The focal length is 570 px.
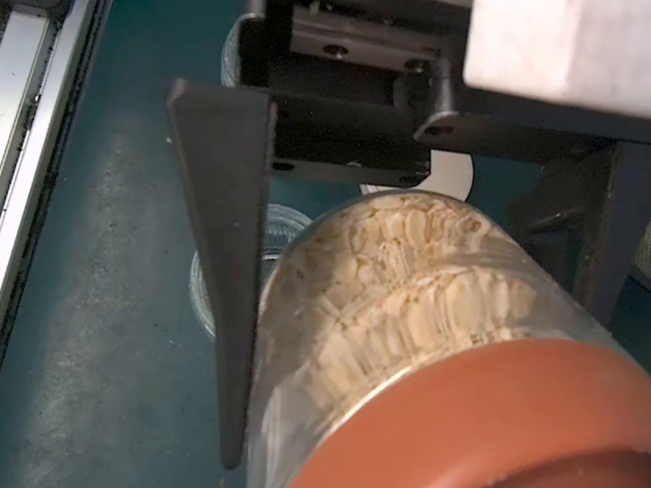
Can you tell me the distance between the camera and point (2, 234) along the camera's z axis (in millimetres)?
410

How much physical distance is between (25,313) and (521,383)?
38.0 cm

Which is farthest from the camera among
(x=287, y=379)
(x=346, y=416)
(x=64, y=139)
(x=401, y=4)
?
(x=64, y=139)

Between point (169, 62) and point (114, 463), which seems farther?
point (169, 62)

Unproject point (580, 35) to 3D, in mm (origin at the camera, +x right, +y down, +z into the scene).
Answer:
(29, -22, 60)

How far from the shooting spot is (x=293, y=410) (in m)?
0.097

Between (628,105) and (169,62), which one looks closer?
(628,105)

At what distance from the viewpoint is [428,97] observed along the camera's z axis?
13.6 cm

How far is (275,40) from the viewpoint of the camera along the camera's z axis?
13.8 centimetres

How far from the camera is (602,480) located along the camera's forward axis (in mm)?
71

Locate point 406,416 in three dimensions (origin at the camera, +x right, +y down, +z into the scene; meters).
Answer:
(0.011, 0.022, 0.077)

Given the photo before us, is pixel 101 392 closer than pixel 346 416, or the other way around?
pixel 346 416

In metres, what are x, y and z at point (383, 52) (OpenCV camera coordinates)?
(0.014, -0.042, 0.135)

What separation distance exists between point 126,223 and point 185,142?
31.0cm

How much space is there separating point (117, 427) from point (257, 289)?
0.286 metres

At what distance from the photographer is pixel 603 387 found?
7.4cm

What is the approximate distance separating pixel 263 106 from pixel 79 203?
329 millimetres

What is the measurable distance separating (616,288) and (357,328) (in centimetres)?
8.7

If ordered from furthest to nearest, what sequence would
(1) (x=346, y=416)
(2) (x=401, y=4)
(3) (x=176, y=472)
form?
(3) (x=176, y=472)
(2) (x=401, y=4)
(1) (x=346, y=416)

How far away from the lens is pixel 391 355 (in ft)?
0.291

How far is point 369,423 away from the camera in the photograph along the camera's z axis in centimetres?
8.0

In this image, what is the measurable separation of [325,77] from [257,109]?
2.6 cm

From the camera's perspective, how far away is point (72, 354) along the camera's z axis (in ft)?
1.284
